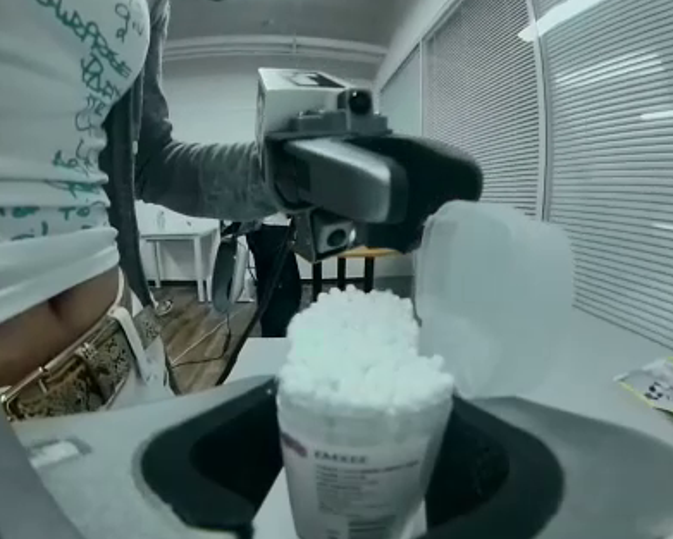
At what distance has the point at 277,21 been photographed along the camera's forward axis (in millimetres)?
2365

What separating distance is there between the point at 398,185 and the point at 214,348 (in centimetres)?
208.8

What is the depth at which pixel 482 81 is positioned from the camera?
1.05 metres

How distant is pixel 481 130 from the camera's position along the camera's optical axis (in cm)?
114.4

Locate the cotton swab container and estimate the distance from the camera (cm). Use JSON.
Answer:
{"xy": [353, 460], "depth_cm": 6.0}

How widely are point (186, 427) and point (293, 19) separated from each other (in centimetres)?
390.5

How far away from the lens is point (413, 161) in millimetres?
164

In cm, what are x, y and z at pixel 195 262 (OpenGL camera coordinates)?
(-157.7, 5.8, -272.4)

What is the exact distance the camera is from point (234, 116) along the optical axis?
2.83 metres

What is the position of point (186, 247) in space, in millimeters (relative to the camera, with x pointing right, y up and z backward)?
(-1833, 249, -2945)

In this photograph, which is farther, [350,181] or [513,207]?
[513,207]

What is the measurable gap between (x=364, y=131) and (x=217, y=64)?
379.7 centimetres

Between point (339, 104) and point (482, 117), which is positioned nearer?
point (339, 104)

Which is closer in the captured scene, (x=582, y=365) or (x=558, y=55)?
(x=582, y=365)

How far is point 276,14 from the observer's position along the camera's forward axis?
7.548 ft

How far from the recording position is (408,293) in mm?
2259

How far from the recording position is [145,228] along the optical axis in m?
2.72

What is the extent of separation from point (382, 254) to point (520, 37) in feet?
4.83
